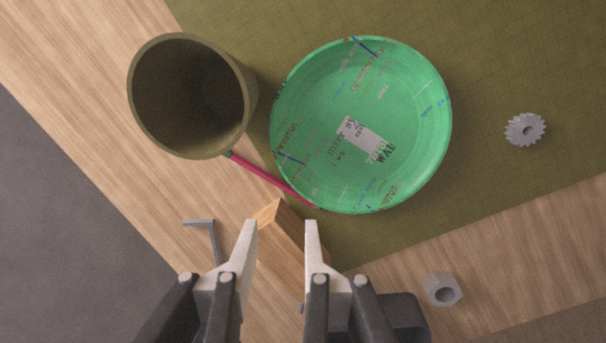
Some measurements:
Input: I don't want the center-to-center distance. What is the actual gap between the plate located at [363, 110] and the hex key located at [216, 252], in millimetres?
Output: 96 mm
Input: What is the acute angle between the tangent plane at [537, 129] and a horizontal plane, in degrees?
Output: 0°
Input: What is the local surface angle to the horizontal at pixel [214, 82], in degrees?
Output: 0°
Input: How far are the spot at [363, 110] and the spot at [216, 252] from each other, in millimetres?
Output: 209 mm
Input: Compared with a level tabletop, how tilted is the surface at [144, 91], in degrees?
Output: 82°
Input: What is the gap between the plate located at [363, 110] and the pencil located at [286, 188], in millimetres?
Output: 10 mm
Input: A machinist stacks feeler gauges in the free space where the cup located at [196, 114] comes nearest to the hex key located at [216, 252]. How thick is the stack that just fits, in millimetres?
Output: 104 mm
